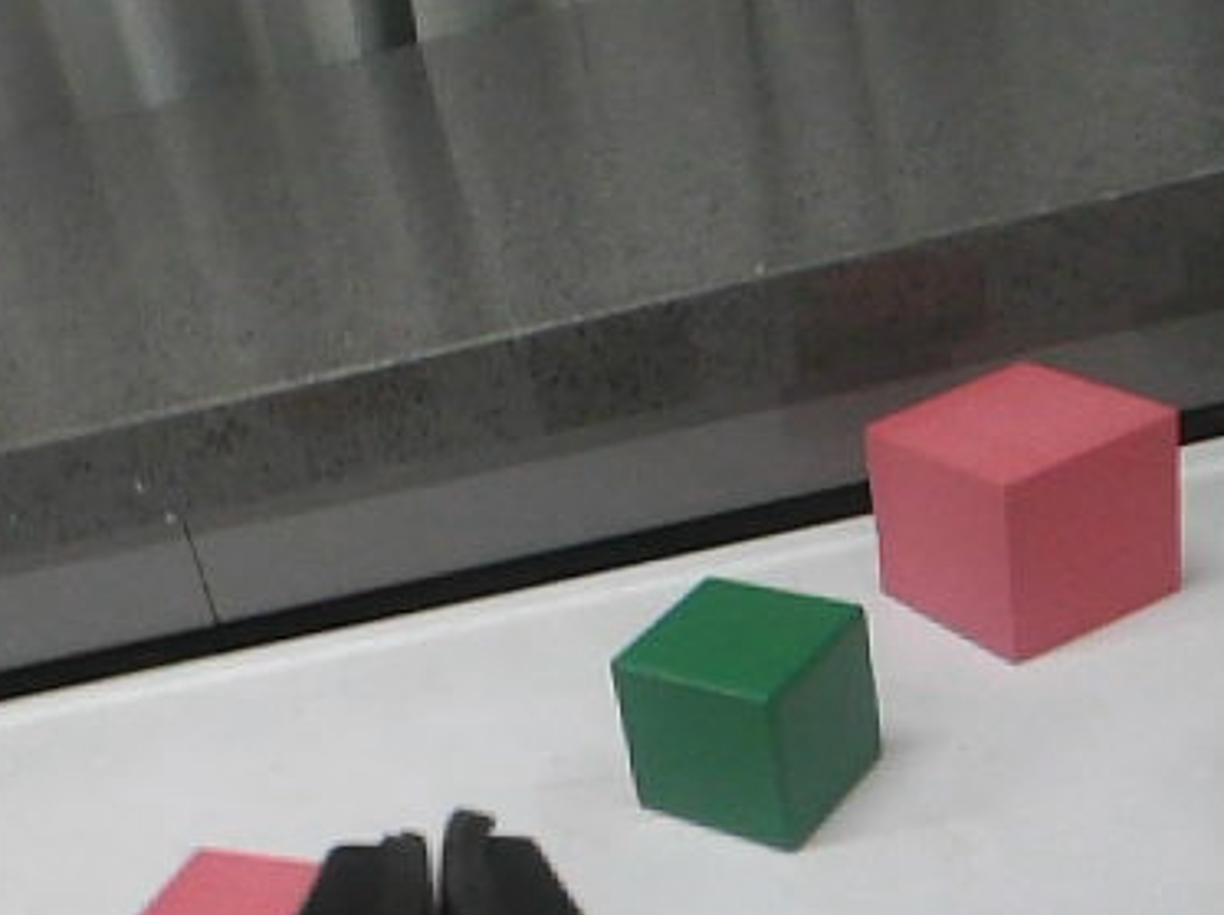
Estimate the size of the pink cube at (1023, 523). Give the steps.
Actual size ≈ 9.2 cm
Endpoints: (1019, 365), (1028, 657)
Size in the image = sqrt((1028 - 1019)^2 + (657 - 365)^2) = 292 px
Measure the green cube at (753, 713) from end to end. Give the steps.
Actual size ≈ 7.1 cm
Endpoints: (617, 690), (876, 735)
Size in the image = sqrt((876 - 617)^2 + (735 - 690)^2) = 263 px
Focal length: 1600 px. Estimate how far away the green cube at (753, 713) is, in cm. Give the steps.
Distance from the camera = focal length * actual size / size in the image = 1600 * 7.1 / 263 = 43.2 cm
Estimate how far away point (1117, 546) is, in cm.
46.3
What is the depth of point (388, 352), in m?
0.534
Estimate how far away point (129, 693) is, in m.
0.572
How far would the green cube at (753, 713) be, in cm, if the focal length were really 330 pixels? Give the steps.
Distance from the camera = focal length * actual size / size in the image = 330 * 7.1 / 263 = 8.9 cm
